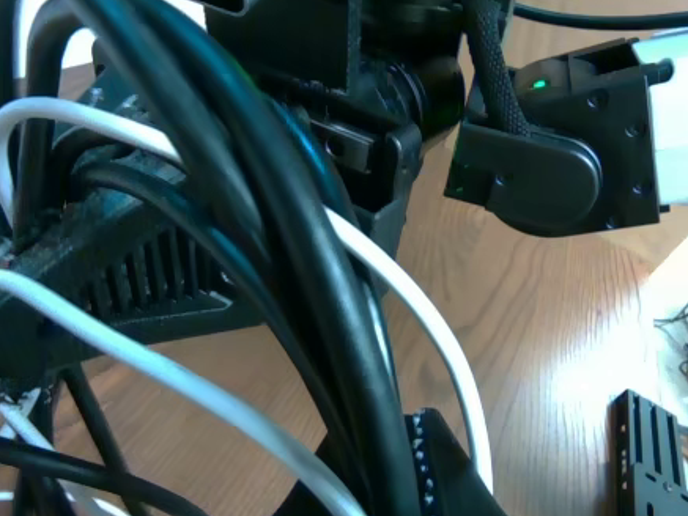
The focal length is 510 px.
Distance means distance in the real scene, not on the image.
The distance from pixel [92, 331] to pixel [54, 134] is 48 millimetres.
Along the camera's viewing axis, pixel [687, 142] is 172 millimetres out.
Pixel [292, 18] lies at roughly 131 millimetres from the camera.
